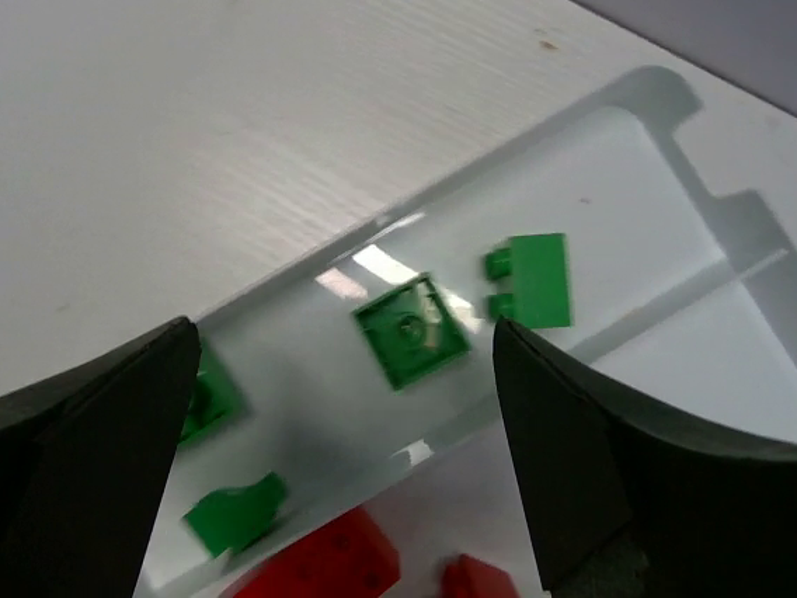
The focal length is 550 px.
**In a left-to-right scan of the image, is the tray at 691,282 met before or after the midpoint?
A. before
B. after**
B

**If the tray at 691,282 gets towed away from the middle of the image, which side goes last, left or right?
A. right
B. left**
B

